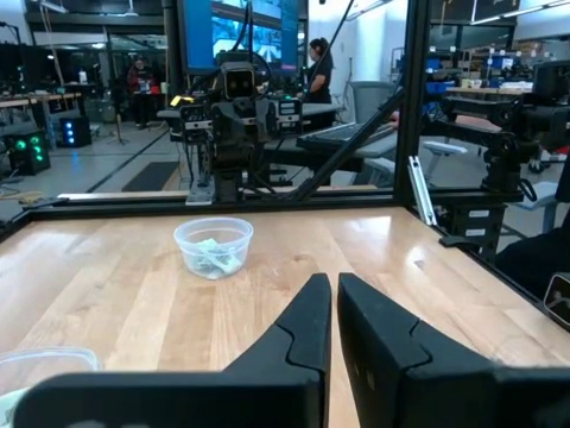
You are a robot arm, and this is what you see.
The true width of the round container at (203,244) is nine centimetres.
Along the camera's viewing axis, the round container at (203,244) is fifty-three centimetres out.
